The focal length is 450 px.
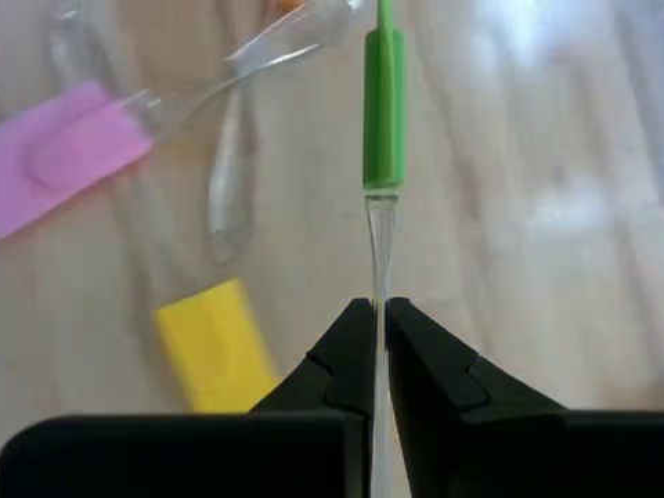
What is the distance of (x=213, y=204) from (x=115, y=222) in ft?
0.116

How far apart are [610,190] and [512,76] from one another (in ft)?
0.309

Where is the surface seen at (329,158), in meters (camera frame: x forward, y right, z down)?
(0.200, -0.001, -0.040)

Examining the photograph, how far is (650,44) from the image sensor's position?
0.300m

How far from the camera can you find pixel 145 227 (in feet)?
0.552

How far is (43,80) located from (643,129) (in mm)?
333

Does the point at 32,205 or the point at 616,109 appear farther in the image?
the point at 616,109

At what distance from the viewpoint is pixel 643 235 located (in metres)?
0.277

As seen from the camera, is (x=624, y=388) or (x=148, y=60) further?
(x=624, y=388)

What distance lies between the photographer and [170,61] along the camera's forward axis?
178mm

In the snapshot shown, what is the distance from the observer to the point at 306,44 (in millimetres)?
202

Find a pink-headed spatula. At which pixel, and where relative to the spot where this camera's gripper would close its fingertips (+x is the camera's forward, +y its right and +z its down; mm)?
(38, 159), offset (45, -113, -48)

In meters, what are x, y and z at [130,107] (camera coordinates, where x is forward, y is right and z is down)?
(0.171, -0.076, -0.053)

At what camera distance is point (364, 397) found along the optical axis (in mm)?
63

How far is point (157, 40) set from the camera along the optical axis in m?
0.177

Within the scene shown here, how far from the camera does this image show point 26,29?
0.528 feet

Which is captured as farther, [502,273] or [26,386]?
[502,273]

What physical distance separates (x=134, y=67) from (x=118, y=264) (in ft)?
0.248
